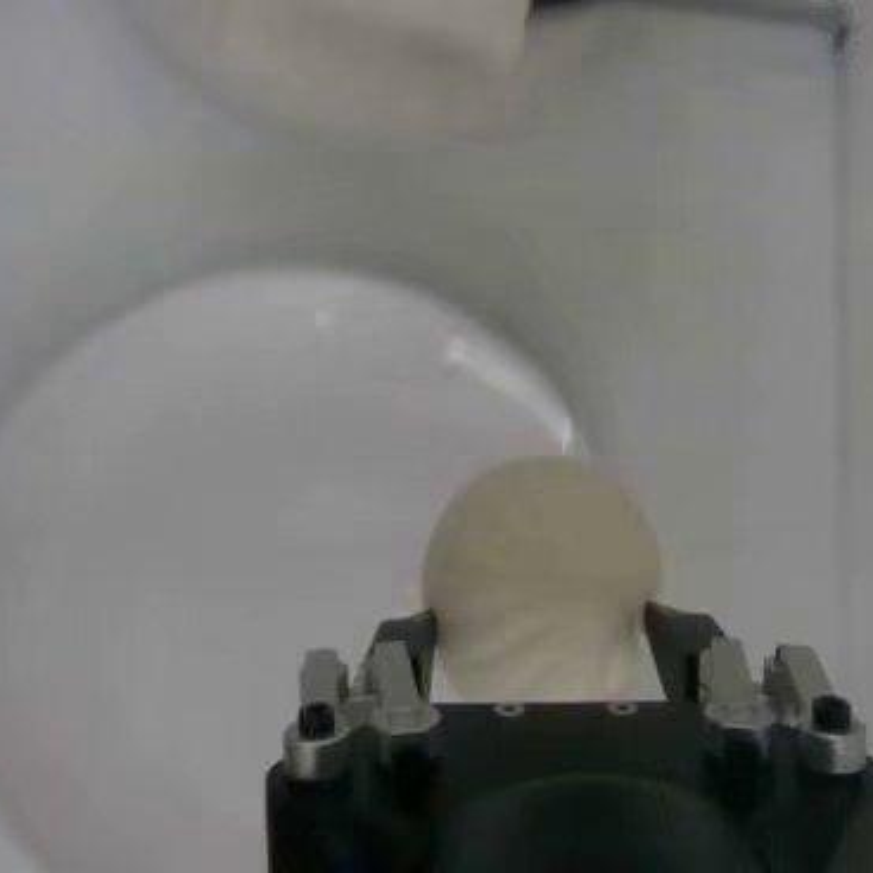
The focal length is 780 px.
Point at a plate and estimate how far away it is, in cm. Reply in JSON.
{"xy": [198, 546], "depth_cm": 36.9}
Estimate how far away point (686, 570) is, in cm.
47.5
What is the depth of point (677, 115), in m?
0.483
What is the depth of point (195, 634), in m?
0.368
